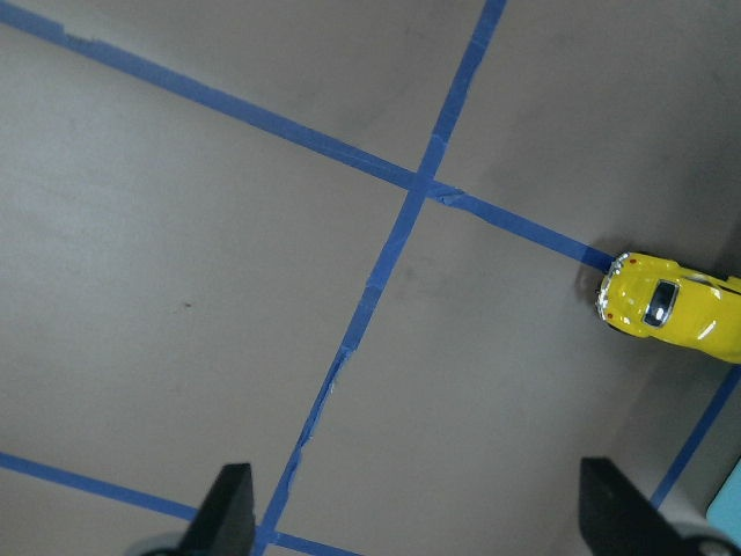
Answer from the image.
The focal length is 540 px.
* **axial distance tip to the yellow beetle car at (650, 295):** 13.9 centimetres
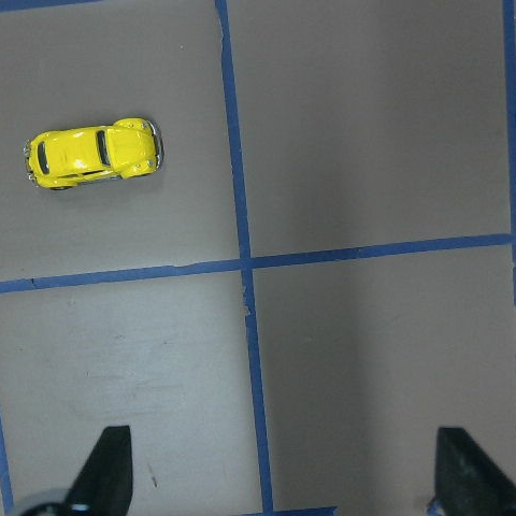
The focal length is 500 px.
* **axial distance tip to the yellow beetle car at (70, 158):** 25.5 centimetres
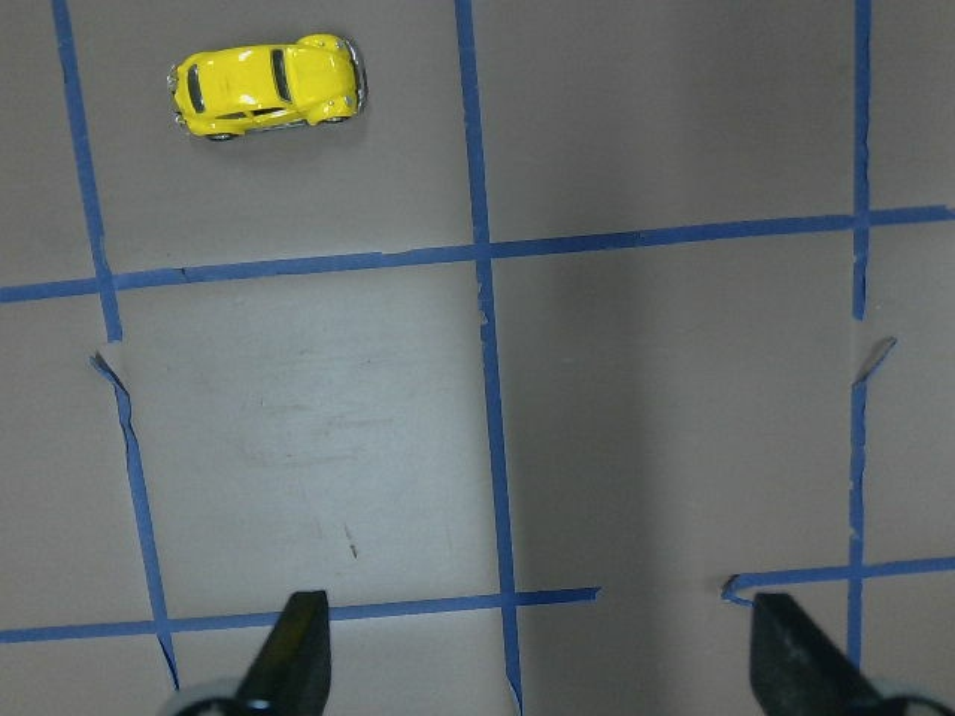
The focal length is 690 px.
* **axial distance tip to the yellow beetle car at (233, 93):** 25.3 centimetres
